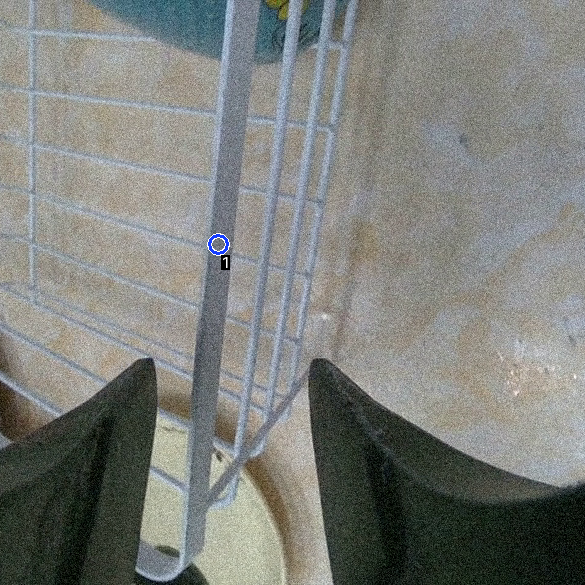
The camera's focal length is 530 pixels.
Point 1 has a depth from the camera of 12.7 centimetres.
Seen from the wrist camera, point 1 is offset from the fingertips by 0.3 centimetres left.
